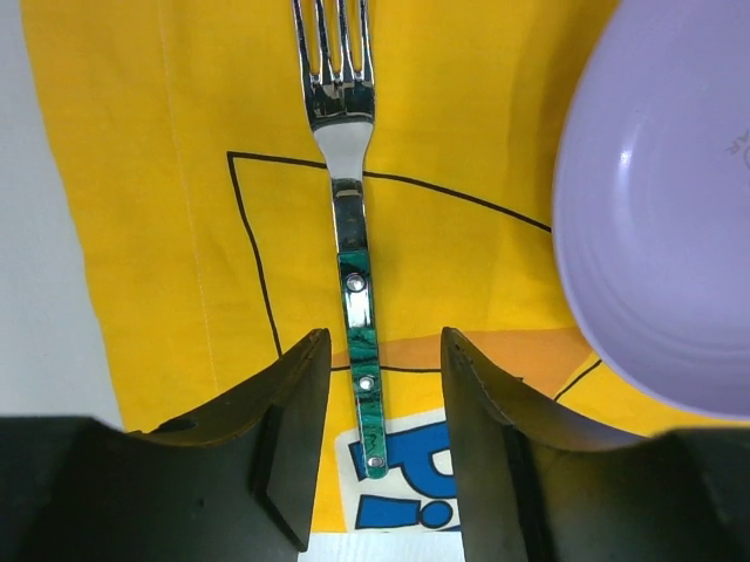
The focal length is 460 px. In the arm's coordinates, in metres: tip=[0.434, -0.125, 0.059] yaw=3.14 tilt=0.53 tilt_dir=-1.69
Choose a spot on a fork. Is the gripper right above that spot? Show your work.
Fork: pixel (352, 235)
Spot straight below the gripper: (379, 303)
Error right in the image: about -0.009 m
Error up in the image: about 0.028 m
Image right, in the arm's axes = (cos(yaw), sin(yaw)) = (cos(3.14), sin(3.14)) = (-1.000, 0.002)
Image up, in the arm's axes = (-sin(yaw), cos(yaw)) = (-0.002, -1.000)
Move = error right * image right + error up * image up = -0.009 * (-1.000, 0.002) + 0.028 * (-0.002, -1.000) = (0.009, -0.028) m
Target = tip + move = (0.434, -0.125) + (0.009, -0.028) = (0.443, -0.153) m
Length of the move = sqrt(0.009^2 + (-0.028)^2) = 0.029 m
Lined up (within 0.02 m)? 0.029 >= 0.02, so no
